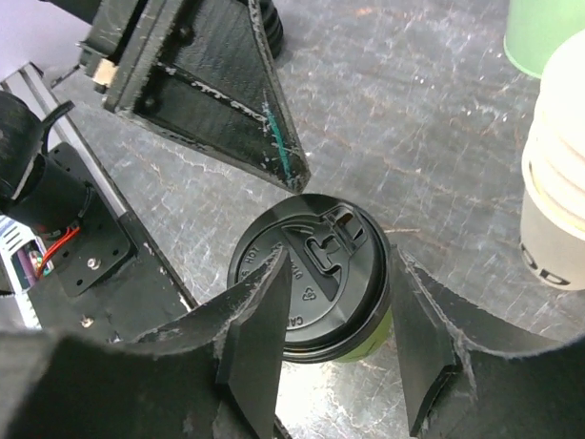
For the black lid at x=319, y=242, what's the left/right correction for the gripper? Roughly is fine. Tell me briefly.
About 1 centimeter left, I think.

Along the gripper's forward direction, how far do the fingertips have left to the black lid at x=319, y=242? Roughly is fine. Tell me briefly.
The black lid at x=319, y=242: 4 centimeters.

